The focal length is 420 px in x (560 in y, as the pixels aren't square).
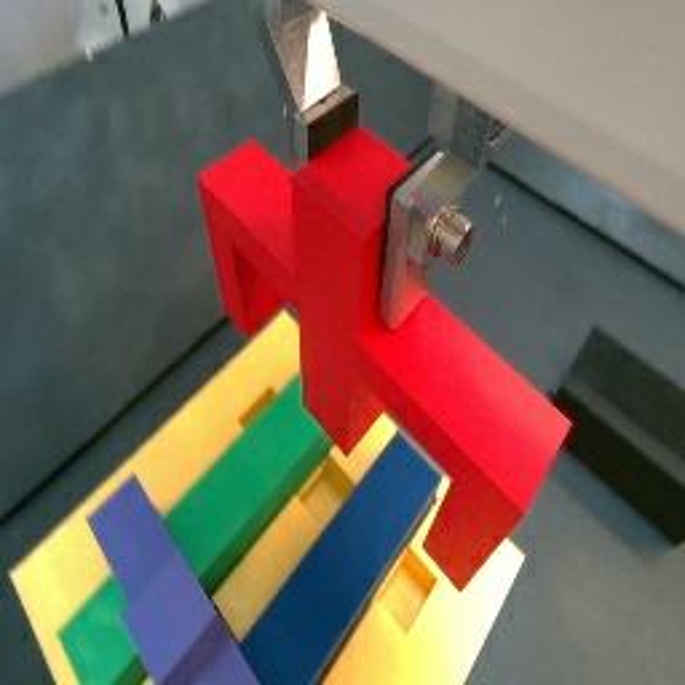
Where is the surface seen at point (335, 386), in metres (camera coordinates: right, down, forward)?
(0.001, 0.012, 0.166)

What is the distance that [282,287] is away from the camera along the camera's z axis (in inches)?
6.39

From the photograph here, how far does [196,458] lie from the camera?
0.975 ft

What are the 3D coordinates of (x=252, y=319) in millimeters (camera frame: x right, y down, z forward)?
(-43, -10, 220)

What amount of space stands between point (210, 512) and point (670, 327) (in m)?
0.472

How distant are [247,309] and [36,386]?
0.769ft

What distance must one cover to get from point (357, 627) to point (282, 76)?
0.230 meters

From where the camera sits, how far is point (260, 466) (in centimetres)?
26.5

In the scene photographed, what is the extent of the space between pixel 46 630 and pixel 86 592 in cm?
2.3

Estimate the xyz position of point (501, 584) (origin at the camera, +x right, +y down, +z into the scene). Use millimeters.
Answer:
(105, 112, 260)

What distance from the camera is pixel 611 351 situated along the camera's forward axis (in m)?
0.379

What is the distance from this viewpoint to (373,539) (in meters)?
0.245

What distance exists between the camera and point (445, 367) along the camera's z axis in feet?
0.446

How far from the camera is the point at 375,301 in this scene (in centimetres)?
13.6

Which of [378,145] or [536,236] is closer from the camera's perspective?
[378,145]

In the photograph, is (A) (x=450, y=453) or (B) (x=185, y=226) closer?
(A) (x=450, y=453)

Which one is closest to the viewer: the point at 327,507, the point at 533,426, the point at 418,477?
the point at 533,426

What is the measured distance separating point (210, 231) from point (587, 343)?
0.355m

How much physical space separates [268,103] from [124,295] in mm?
209

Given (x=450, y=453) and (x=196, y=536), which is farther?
(x=196, y=536)

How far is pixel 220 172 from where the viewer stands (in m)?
0.179

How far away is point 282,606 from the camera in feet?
0.744

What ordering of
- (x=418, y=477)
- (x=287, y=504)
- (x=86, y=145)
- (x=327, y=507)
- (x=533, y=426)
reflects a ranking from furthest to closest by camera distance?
(x=86, y=145) > (x=327, y=507) > (x=287, y=504) > (x=418, y=477) > (x=533, y=426)
